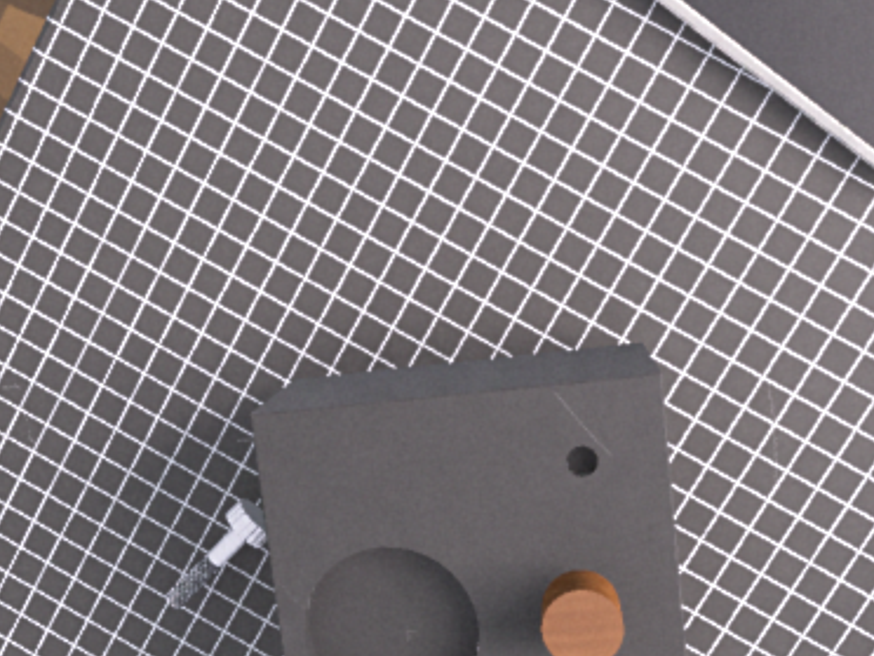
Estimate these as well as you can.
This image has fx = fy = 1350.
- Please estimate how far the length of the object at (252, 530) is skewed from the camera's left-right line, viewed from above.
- approximately 46 degrees
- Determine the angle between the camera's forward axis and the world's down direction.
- approximately 7 degrees
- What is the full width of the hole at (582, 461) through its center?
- approximately 6 mm
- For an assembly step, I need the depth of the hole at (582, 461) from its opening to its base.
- approximately 4 mm
